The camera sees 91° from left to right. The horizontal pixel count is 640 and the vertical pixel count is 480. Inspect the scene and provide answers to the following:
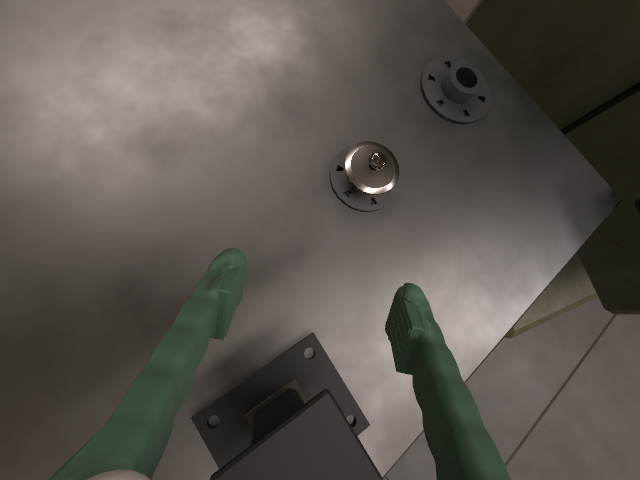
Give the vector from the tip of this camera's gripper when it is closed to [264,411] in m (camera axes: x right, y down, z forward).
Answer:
(-0.050, 0.128, 0.116)

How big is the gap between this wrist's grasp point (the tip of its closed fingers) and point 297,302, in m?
0.18

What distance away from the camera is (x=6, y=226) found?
0.31 meters

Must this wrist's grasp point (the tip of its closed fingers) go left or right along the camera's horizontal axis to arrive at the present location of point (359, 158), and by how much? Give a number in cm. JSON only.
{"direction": "right", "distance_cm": 4.7}

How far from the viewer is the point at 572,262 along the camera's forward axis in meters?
1.26

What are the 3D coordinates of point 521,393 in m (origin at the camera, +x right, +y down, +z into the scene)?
(0.837, 0.638, 1.309)

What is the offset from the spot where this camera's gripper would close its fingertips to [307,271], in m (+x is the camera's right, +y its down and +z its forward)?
(-0.013, 0.006, 0.186)

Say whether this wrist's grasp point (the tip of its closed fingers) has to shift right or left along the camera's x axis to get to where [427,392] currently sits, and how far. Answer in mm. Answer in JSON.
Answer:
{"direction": "right", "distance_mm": 41}

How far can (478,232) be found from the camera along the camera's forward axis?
0.42 metres

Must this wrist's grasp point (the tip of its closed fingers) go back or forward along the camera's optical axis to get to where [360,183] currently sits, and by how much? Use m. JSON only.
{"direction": "forward", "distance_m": 0.186}

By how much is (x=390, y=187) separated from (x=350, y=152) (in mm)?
62

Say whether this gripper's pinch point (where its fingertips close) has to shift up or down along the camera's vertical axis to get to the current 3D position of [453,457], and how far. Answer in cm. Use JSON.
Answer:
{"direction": "down", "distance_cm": 3.2}

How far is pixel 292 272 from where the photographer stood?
0.36 metres

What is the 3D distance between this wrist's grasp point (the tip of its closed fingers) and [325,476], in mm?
125

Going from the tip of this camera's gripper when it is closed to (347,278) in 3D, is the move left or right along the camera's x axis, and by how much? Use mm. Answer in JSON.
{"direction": "right", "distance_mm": 33}

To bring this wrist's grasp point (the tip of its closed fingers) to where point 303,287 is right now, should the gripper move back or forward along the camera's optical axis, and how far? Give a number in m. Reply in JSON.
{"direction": "forward", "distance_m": 0.181}

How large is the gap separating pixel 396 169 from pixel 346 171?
62 millimetres

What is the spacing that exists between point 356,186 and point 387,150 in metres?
0.06

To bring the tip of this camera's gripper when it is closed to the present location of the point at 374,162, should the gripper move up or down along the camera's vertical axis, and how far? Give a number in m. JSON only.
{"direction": "up", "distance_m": 0.115}

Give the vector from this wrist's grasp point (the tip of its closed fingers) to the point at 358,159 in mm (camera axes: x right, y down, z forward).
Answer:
(46, -123, 191)
